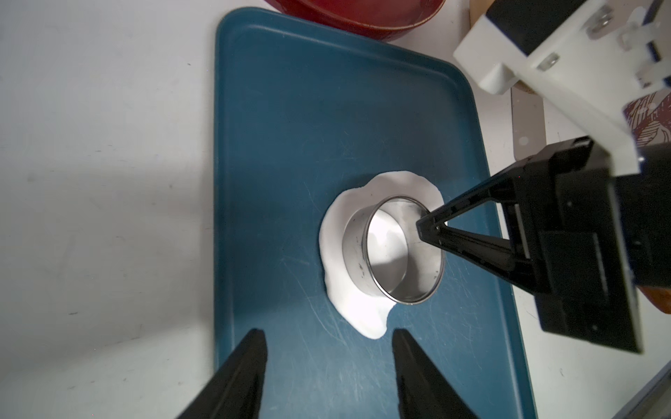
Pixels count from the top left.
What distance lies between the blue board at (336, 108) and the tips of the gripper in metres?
The gap is 0.170 m.

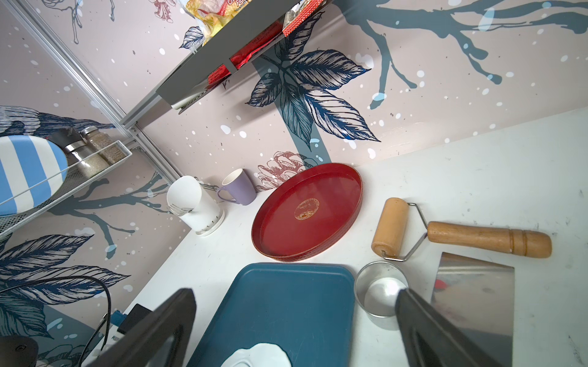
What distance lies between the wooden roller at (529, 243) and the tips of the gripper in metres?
The gap is 0.298 m.

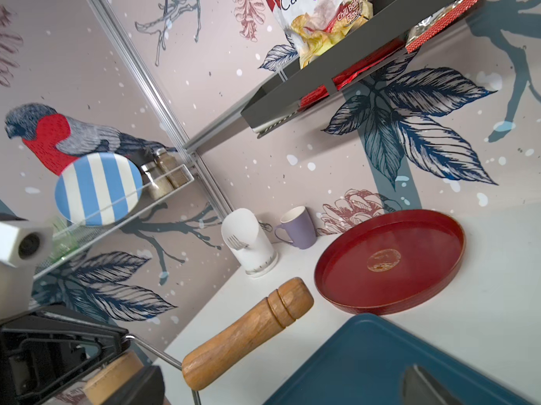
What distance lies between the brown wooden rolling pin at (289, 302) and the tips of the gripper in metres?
The gap is 0.103 m.

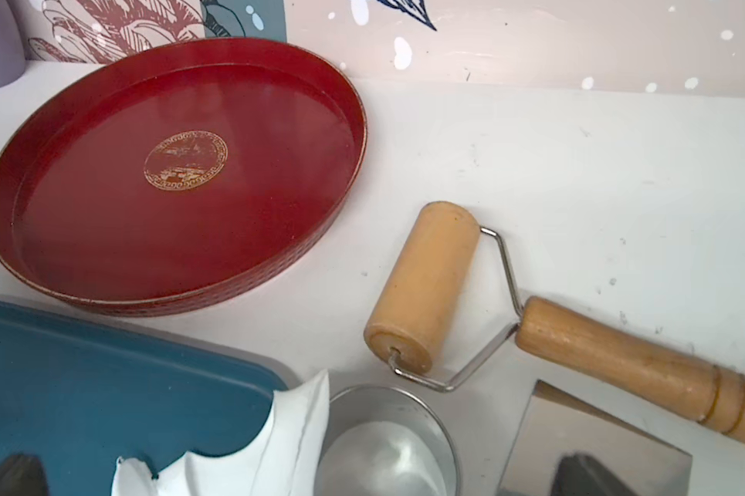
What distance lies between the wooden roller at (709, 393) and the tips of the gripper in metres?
The gap is 0.241 m.

